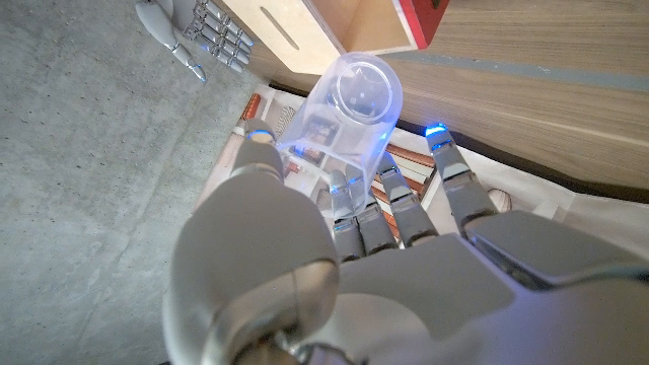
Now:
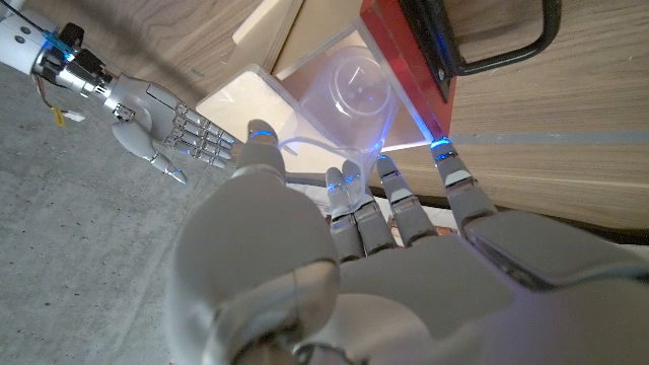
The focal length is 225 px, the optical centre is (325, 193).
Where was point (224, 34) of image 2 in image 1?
out of view
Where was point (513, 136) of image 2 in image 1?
[508, 66]
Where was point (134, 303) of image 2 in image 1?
[151, 183]
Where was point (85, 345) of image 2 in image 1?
[113, 207]
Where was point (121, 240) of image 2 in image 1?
[136, 123]
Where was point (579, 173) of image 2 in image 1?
[559, 116]
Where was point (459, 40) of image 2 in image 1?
out of view
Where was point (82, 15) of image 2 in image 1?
out of view
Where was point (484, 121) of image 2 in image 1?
[484, 44]
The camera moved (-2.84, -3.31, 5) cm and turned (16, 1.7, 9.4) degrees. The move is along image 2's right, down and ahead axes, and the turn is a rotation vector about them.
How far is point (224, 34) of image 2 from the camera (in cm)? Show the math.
In image 1: out of view, so can't triangulate
Depth by eye ≈ 30.0 cm
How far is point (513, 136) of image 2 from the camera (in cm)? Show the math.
In image 1: (508, 66)
Lens distortion: small, but non-square pixels can throw off triangulation
Depth by eye ≈ 27.2 cm
